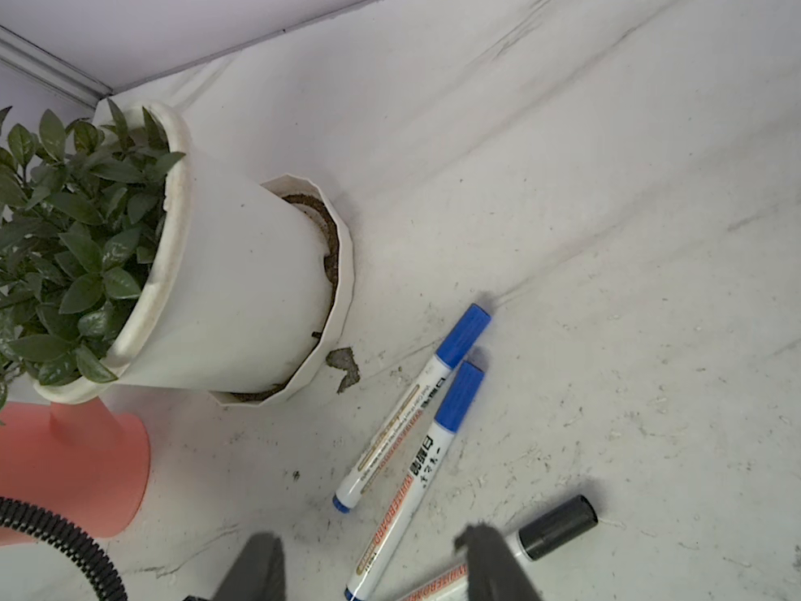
**which way should the plant pot at (227,322) move sideways to be horizontally centered in the image? one word please.**
Right

**Is the black cap at (568,521) close enough for the gripper's fingertips, given they can travel 0.4 m at most? Yes or no?**
Yes

**Sideways direction to move the gripper away from the blue cap at (454,348)?**
Left

